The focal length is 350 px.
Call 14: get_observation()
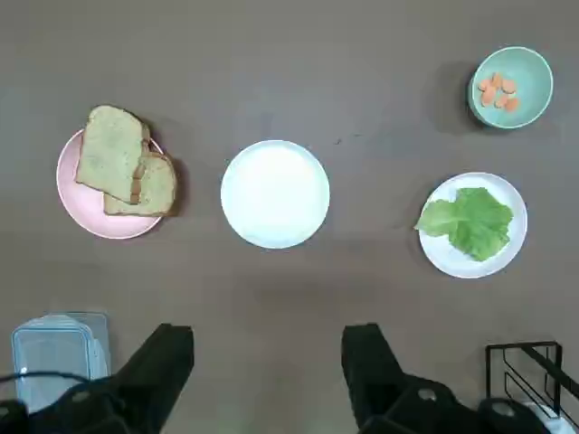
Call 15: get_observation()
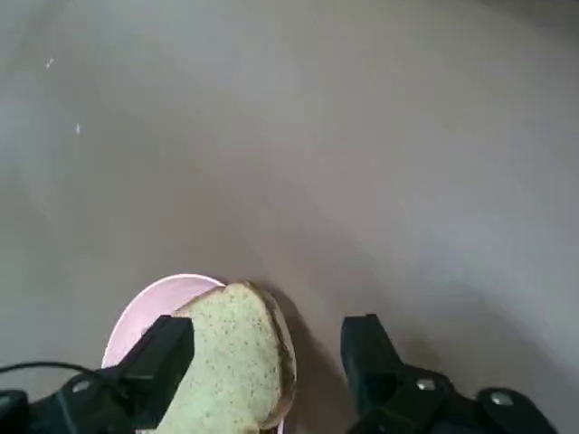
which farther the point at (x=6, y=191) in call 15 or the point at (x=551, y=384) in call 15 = point at (x=6, y=191) in call 15
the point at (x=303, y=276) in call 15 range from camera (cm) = 29
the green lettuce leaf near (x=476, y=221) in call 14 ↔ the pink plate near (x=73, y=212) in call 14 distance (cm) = 69
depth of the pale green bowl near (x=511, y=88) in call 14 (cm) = 57
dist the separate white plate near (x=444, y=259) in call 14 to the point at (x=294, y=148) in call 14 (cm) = 33
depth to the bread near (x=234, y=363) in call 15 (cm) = 24
